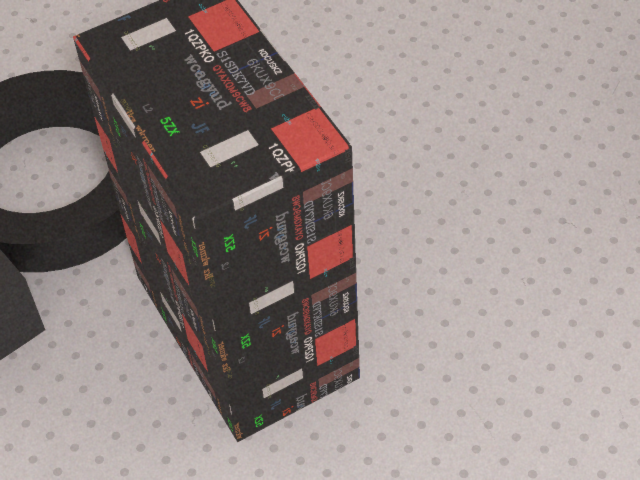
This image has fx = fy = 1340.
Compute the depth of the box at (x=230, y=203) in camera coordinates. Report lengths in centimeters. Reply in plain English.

I'd estimate 46.9 centimeters.

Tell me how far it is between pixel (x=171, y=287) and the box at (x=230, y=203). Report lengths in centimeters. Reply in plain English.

roughly 11.5 centimeters

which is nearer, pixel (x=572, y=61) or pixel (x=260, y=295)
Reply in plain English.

It's pixel (x=260, y=295).

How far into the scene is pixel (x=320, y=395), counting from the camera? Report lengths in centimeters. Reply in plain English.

The camera is 60.9 centimeters from pixel (x=320, y=395).

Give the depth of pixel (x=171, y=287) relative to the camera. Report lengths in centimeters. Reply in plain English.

It's about 57.4 centimeters away.

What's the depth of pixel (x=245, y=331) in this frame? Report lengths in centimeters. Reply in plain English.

53.5 centimeters from the camera.

